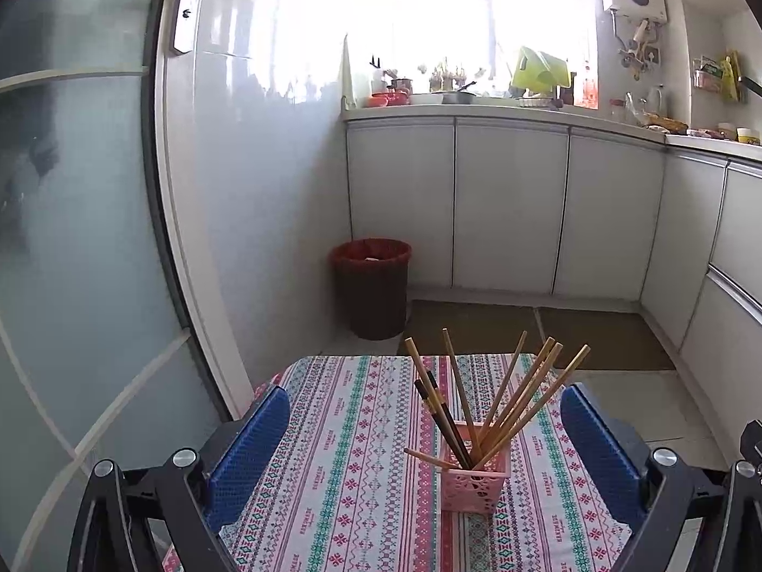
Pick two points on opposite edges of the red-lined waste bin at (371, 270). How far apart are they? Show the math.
True size ≈ 38.3 cm
Edges: (370, 238), (370, 339)
Apparent size = 339 - 238 = 101 px
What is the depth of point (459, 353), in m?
1.105
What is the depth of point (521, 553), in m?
0.299
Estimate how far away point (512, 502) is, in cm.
37.0
